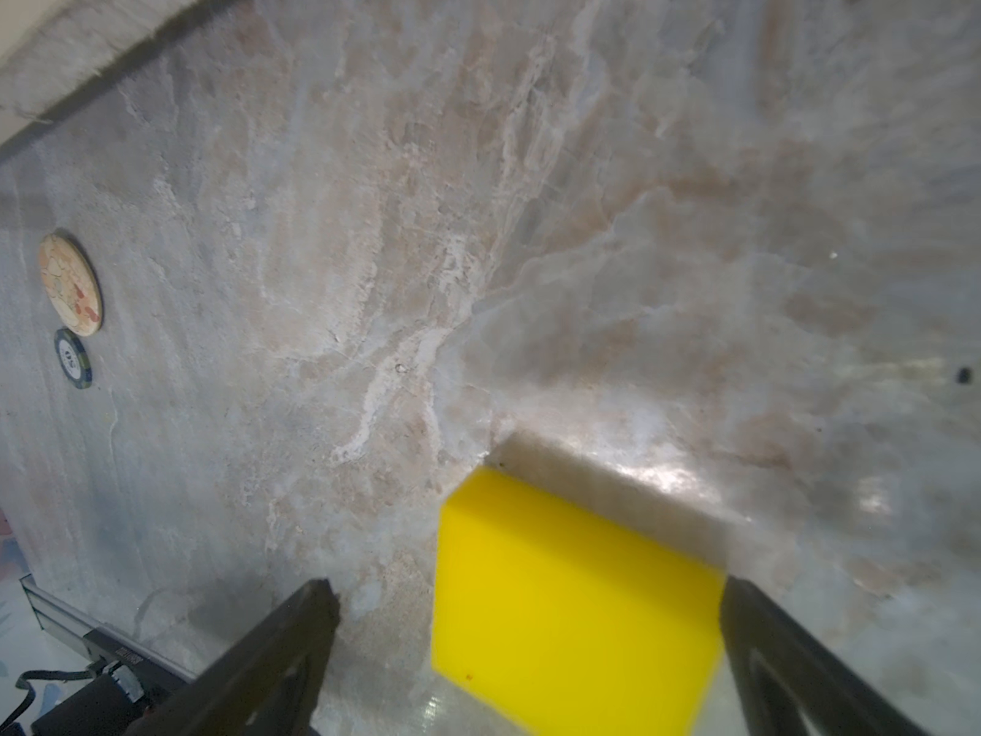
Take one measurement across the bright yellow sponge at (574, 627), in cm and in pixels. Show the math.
Actual size ~ 8.3 cm
Opposite edges: (436, 567), (707, 685)
Apparent size = sqrt((707 - 436)**2 + (685 - 567)**2) = 296 px
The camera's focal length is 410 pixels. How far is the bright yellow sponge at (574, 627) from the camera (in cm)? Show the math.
Depth = focal length * actual size / apparent size = 410 * 8.3 / 296 = 11.5 cm
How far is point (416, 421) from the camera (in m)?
0.160
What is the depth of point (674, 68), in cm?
9.6
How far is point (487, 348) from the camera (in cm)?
13.8
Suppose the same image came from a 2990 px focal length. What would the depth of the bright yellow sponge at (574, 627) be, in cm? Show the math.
Depth = focal length * actual size / apparent size = 2990 * 8.3 / 296 = 83.8 cm
